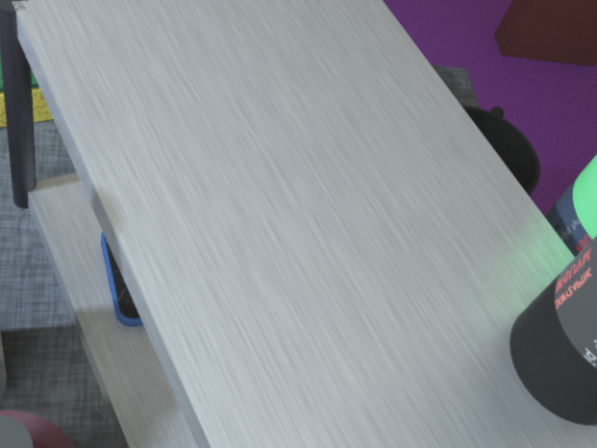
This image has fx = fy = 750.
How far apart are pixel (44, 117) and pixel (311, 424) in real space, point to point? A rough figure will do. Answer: Approx. 14 inches
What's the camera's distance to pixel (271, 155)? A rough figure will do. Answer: Approx. 14 inches
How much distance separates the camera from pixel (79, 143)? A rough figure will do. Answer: Approx. 13 inches
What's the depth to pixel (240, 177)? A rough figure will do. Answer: Approx. 14 inches
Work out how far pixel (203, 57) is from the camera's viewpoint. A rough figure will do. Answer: Approx. 15 inches
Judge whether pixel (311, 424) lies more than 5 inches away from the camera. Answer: Yes
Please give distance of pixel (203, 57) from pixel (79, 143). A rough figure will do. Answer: Approx. 3 inches
